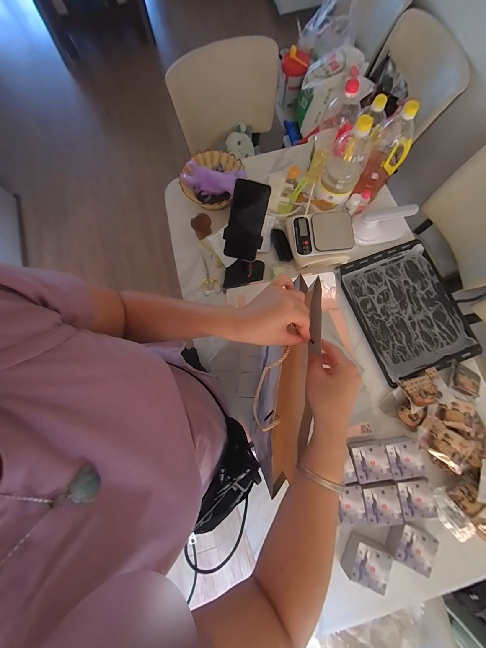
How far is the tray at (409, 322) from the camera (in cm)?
78.4
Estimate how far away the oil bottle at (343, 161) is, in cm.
70.9
